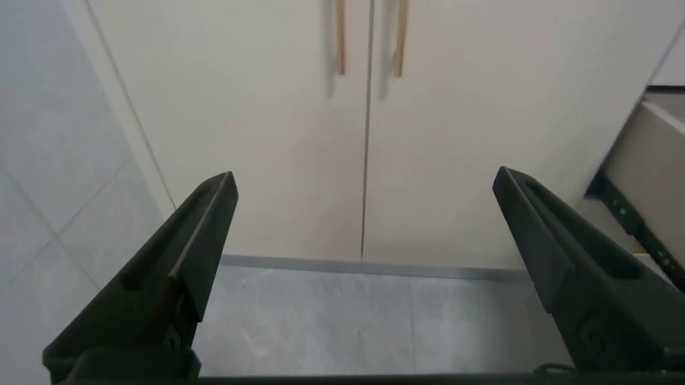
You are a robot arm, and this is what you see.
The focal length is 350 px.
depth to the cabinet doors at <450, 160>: 60.3cm.
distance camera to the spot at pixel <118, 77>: 55.0cm.
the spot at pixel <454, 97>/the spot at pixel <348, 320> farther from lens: The spot at pixel <348, 320>.
